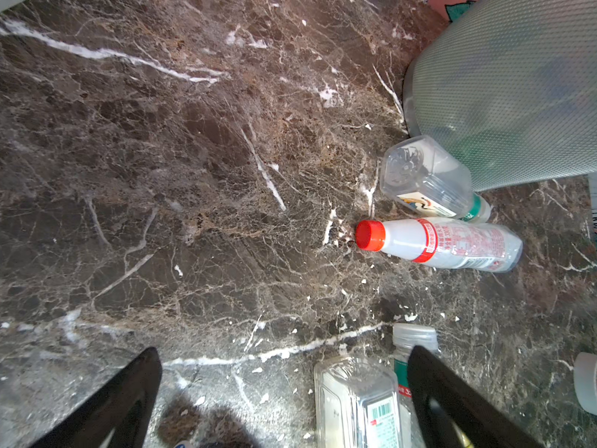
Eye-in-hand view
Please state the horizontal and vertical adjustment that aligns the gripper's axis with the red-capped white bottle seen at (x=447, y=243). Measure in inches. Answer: Right: 7.0 inches / down: 2.2 inches.
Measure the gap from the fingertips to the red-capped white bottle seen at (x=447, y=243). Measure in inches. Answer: Roughly 9.7 inches.
